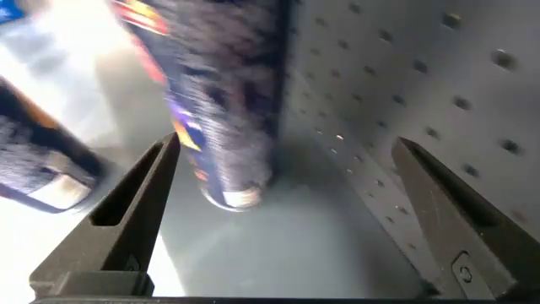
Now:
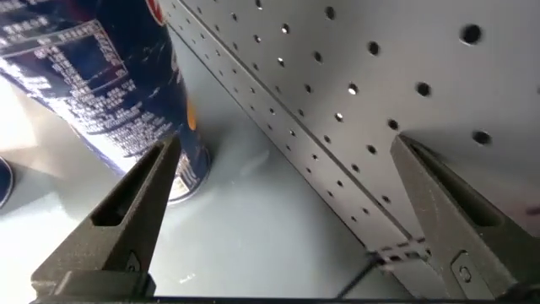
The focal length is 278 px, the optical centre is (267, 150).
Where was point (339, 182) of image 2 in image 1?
[402, 209]
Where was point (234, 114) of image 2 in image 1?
[298, 133]
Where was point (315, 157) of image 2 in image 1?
[381, 184]
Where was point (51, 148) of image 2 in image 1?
[134, 148]
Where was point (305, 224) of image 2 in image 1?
[359, 246]
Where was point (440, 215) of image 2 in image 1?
on the gripper
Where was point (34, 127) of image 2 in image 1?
[121, 128]
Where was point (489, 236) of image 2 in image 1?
on the gripper
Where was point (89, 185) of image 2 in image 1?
hidden
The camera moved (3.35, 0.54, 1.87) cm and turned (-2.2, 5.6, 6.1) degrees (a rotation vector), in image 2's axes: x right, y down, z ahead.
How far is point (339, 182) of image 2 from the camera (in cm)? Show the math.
Match in image 1: (402, 209)
Lens distortion: small
Without the rotation = (402, 209) rotated by (2.2, -5.6, -6.1) degrees = (374, 183)
Disparity in x = 374 − 339 = 35 px
Pixels from centre = 374 − 267 = 107 px
Depth = (focal length × move right − pixels from centre × move ahead) ÷ disparity = (278 × 3.35 − 107 × 1.87) ÷ 35 = (931.3 − 200.09) ÷ 35 = 731.21 ÷ 35 = 20.9 cm
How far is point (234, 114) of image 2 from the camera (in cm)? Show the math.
Match in image 1: (298, 133)
Lens distortion: small
Without the rotation = (298, 133) rotated by (2.2, -5.6, -6.1) degrees = (268, 121)
Disparity in x = 268 − 234 = 34 px
Pixels from centre = 268 − 267 = 1 px
Depth = (focal length × move right − pixels from centre × move ahead) ÷ disparity = (278 × 3.35 − 1 × 1.87) ÷ 34 = (931.3 − 1.87) ÷ 34 = 929.43 ÷ 34 = 27.3 cm
